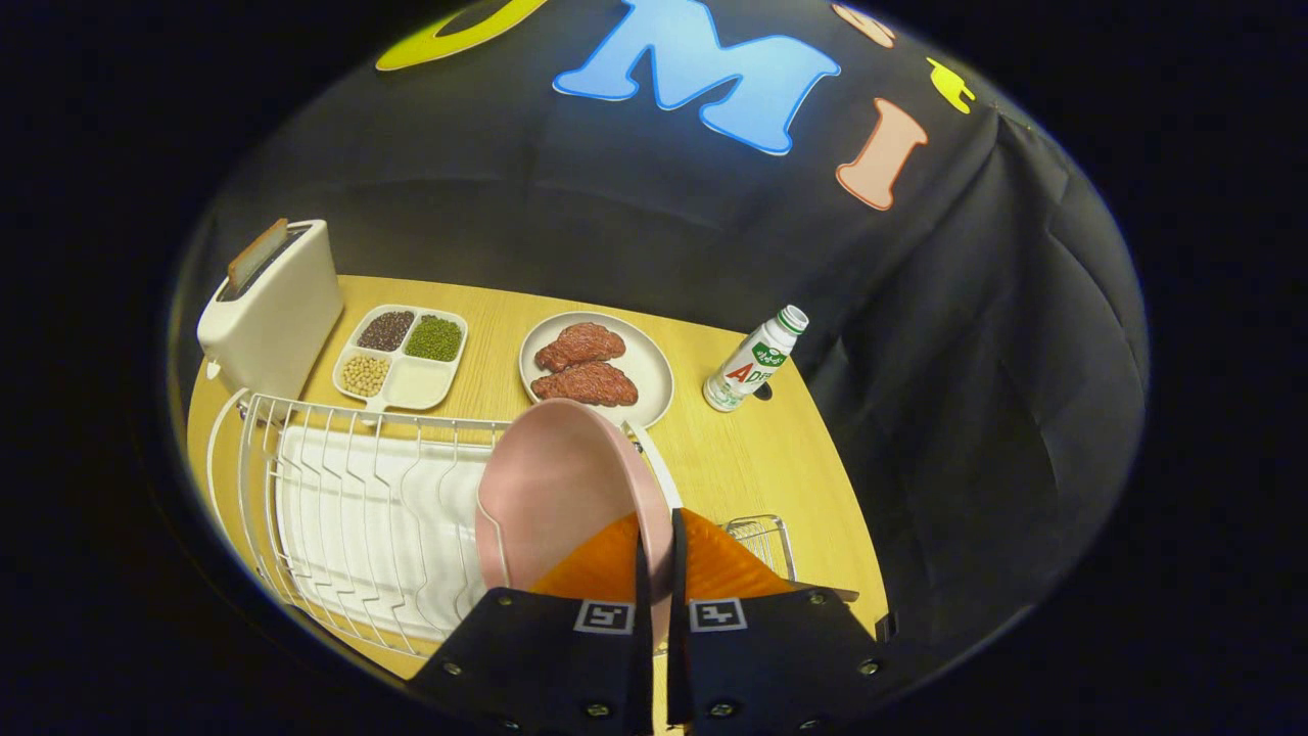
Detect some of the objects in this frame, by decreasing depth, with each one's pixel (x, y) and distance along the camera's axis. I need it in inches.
- white divided plate: [643, 362], 18.7 in
- cooked steak: [577, 343], 17.0 in
- cooked steak: [595, 382], 15.8 in
- white bottle: [767, 348], 15.6 in
- metal wire basket: [766, 536], 14.4 in
- white divided plate: [410, 382], 11.3 in

